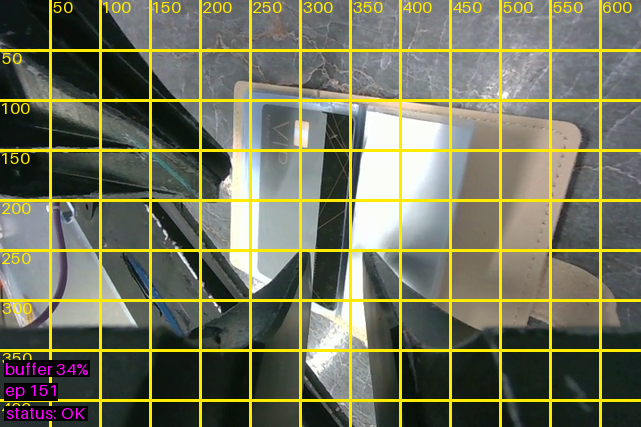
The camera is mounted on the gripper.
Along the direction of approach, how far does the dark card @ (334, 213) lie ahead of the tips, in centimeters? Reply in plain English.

Estimated 2.3 centimeters.

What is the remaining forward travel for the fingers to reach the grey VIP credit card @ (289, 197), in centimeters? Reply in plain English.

Something like 3.9 centimeters.

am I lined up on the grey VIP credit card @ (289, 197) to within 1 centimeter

nope

